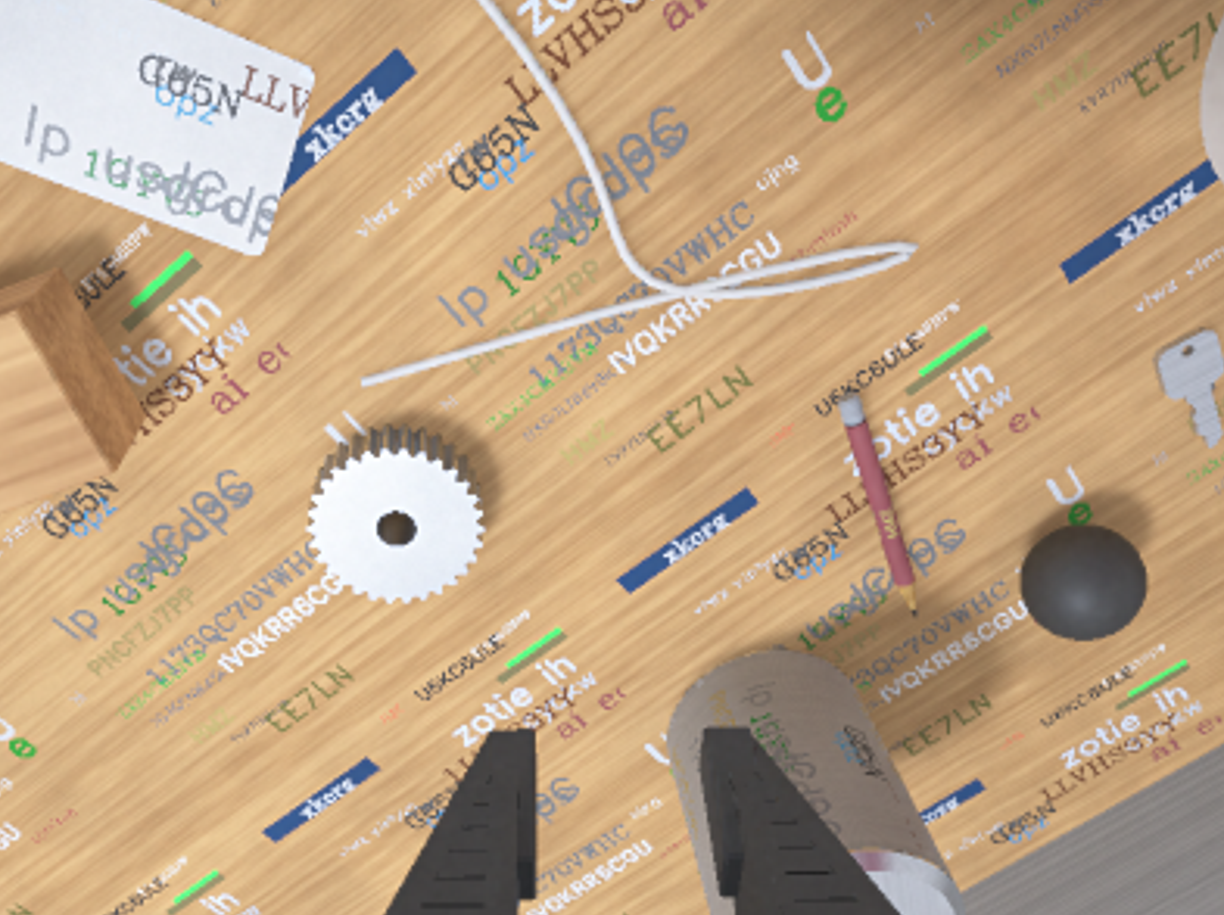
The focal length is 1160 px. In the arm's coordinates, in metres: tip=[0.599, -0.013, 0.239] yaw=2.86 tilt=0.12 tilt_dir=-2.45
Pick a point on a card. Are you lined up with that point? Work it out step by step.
Card: at (123, 94)
Where the gripper would land: (518, 265)
Error right in the image ≈ -0.103 m
Error up in the image ≈ 0.048 m
Image right, in the arm's axes = (cos(yaw), sin(yaw)) = (cos(2.86), sin(2.86)) = (-0.961, 0.278)
Image up, in the arm's axes = (-sin(yaw), cos(yaw)) = (-0.278, -0.961)
Move = error right × image right + error up × image up = -0.103 × (-0.961, 0.278) + 0.048 × (-0.278, -0.961) = (0.086, -0.075) m
Target = tip + move = (0.599, -0.013) + (0.086, -0.075) = (0.685, -0.088) m
Distance to move = √(0.086² + (-0.075)²) = 0.114 m
Lined up (within 0.02 m)? 0.114 ≥ 0.02, so no
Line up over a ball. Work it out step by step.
Ball: at (1082, 583)
Where the gripper would land: (518, 265)
Error right in the image ≈ 0.179 m
Error up in the image ≈ -0.097 m
Image right, in the arm's axes = (cos(yaw), sin(yaw)) = (cos(2.86), sin(2.86)) = (-0.961, 0.278)
Image up, in the arm's axes = (-sin(yaw), cos(yaw)) = (-0.278, -0.961)
Move = error right × image right + error up × image up = 0.179 × (-0.961, 0.278) + (-0.097) × (-0.278, -0.961) = (-0.145, 0.143) m
Target = tip + move = (0.599, -0.013) + (-0.145, 0.143) = (0.454, 0.130) m
Distance to move = √((-0.145)² + 0.143²) = 0.204 m
Lined up before the move (within 0.02 m)? 0.204 ≥ 0.02, so no
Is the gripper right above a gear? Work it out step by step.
Gear: at (397, 539)
Where the gripper would land: (518, 265)
Error right in the image ≈ -0.041 m
Error up in the image ≈ -0.082 m
Image right, in the arm's axes = (cos(yaw), sin(yaw)) = (cos(2.86), sin(2.86)) = (-0.961, 0.278)
Image up, in the arm's axes = (-sin(yaw), cos(yaw)) = (-0.278, -0.961)
Move = error right × image right + error up × image up = -0.041 × (-0.961, 0.278) + (-0.082) × (-0.278, -0.961) = (0.062, 0.067) m
Target = tip + move = (0.599, -0.013) + (0.062, 0.067) = (0.661, 0.054) m
Distance to move = √(0.062² + 0.067²) = 0.091 m
Lined up (within 0.02 m)? 0.091 ≥ 0.02, so no
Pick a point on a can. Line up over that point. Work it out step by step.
Can: at (830, 773)
Where the gripper would land: (518, 265)
Error right in the image ≈ 0.090 m
Error up in the image ≈ -0.138 m
Image right, in the arm's axes = (cos(yaw), sin(yaw)) = (cos(2.86), sin(2.86)) = (-0.961, 0.278)
Image up, in the arm's axes = (-sin(yaw), cos(yaw)) = (-0.278, -0.961)
Move = error right × image right + error up × image up = 0.090 × (-0.961, 0.278) + (-0.138) × (-0.278, -0.961) = (-0.048, 0.158) m
Target = tip + move = (0.599, -0.013) + (-0.048, 0.158) = (0.551, 0.145) m
Distance to move = √((-0.048)² + 0.158²) = 0.165 m
Lined up before the move (within 0.02 m)? 0.165 ≥ 0.02, so no
